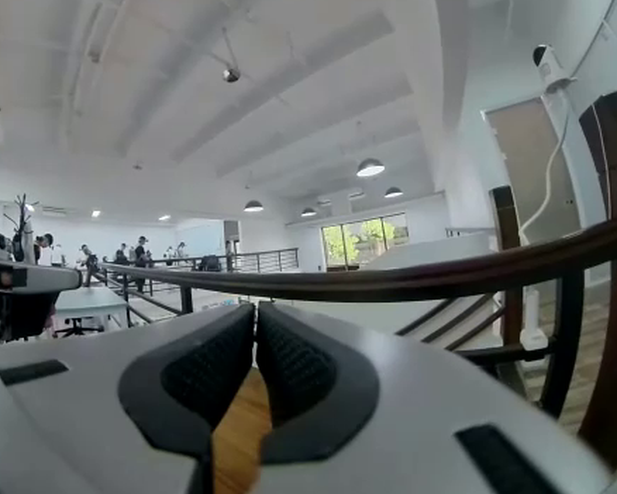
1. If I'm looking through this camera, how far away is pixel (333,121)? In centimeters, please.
Estimated at 382.3 centimeters.
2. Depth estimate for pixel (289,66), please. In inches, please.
Its depth is about 96.4 inches.
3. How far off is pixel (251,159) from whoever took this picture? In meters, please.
Close to 4.788 meters.
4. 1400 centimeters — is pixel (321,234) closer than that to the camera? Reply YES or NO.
YES.
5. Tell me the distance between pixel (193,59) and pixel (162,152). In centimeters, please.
Roughly 314.7 centimeters in a straight line.
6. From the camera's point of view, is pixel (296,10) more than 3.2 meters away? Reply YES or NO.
NO.
